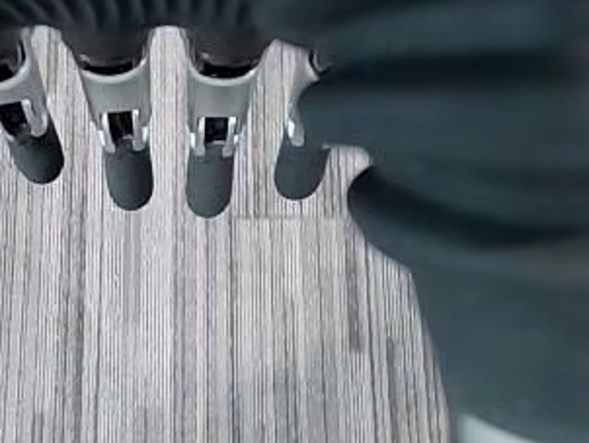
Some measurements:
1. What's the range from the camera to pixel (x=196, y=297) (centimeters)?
About 52.2 centimeters from the camera.
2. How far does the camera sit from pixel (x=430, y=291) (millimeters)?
Depth: 67 millimeters.
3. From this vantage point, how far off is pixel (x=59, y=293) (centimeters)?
Pixel (x=59, y=293) sits about 49.9 centimeters away.
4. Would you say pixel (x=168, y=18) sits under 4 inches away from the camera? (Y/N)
Y.
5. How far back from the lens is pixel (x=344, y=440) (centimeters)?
I'd say 52.1 centimeters.
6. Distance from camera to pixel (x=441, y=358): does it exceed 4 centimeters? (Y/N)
Y.
